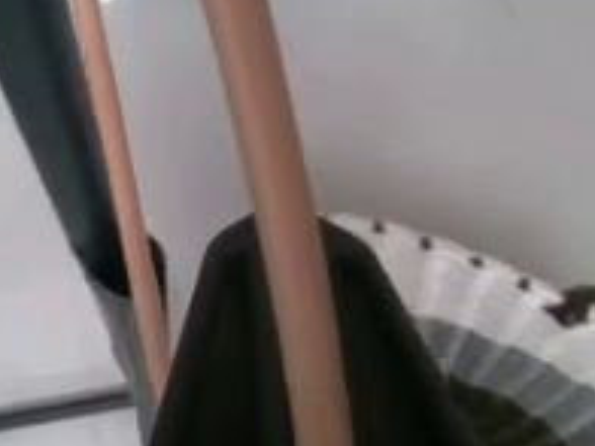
From the camera's point of view, is the point at [554, 86] more than 0.7 m away? Answer yes or no.
Yes.
From the camera's point of view, is the point at [447, 22] more than 0.8 m away? Answer yes or no.
Yes.
From the camera's point of view, is the point at [590, 247] more than 1.8 m away? Answer yes or no.
No.
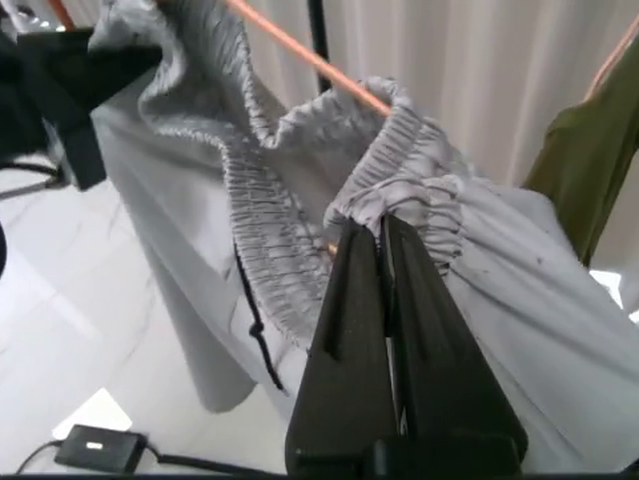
From the camera's point of view, is the point at [577, 160] more than 0.71 m away? Answer yes or no.
No.
From the camera's point of view, is the point at [29, 204] more than 4.5 m away? Answer yes or no.
No.
From the camera's point of view, is the point at [123, 376] more than 2 m away? Answer yes or no.
No.
